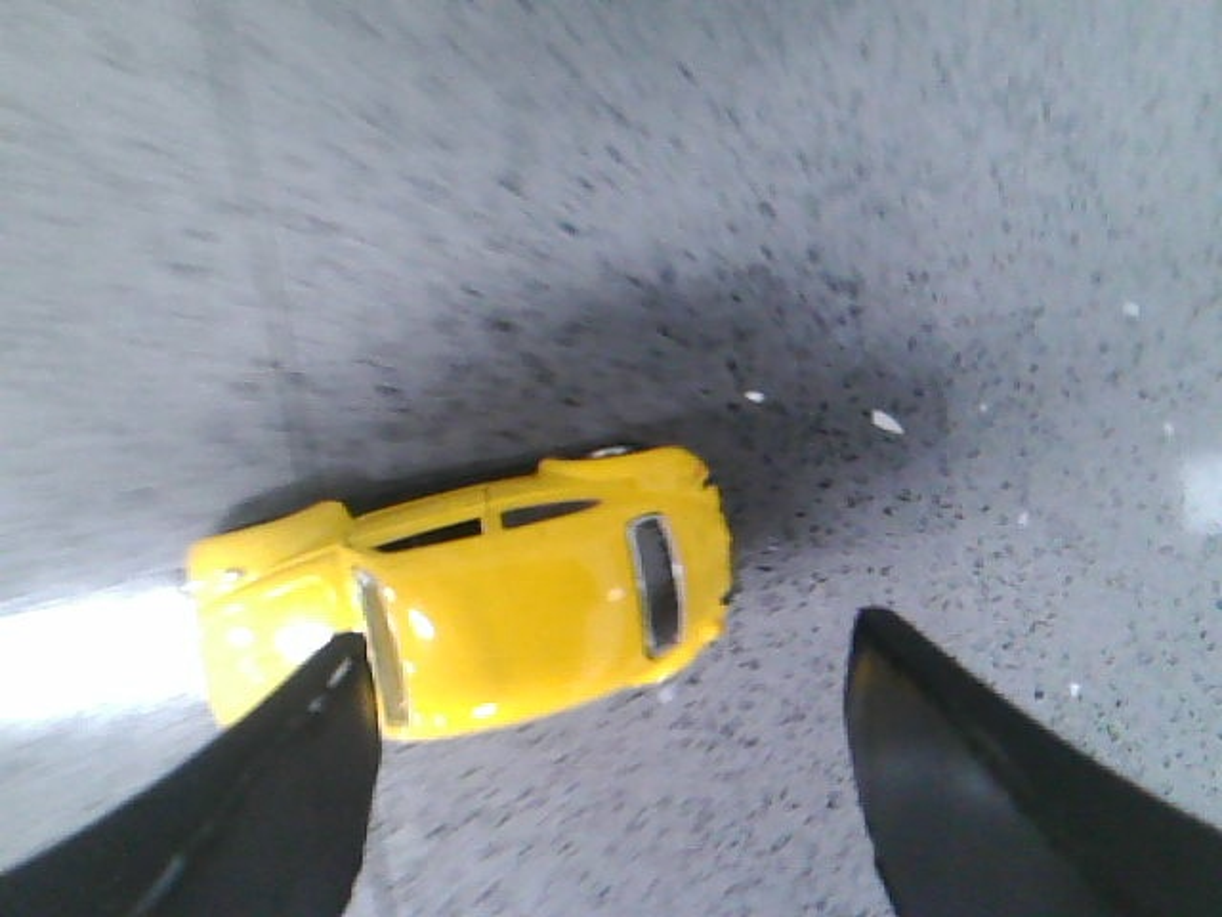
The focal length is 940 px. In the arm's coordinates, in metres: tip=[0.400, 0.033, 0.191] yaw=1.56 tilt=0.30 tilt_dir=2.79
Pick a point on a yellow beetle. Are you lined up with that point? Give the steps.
Yellow beetle: at (510, 600)
Going straight down, the gripper lands at: (599, 604)
Offset right in the picture: about -0.015 m
Offset up in the picture: about 0.002 m
Picture right, in the arm's axes = (cos(yaw), sin(yaw)) = (cos(1.56), sin(1.56)) = (0.011, 1.000)
Picture up, in the arm's axes = (-sin(yaw), cos(yaw)) = (-1.000, 0.011)
Move = offset right * picture right + offset up * picture up = -0.015 * (0.011, 1.000) + 0.002 * (-1.000, 0.011) = (-0.002, -0.015) m
Target = tip + move = (0.400, 0.033) + (-0.002, -0.015) = (0.398, 0.018) m
Length of the move = sqrt((-0.002)^2 + (-0.015)^2) = 0.015 m
Lined up (within 0.02 m)? 0.015 < 0.02, so yes
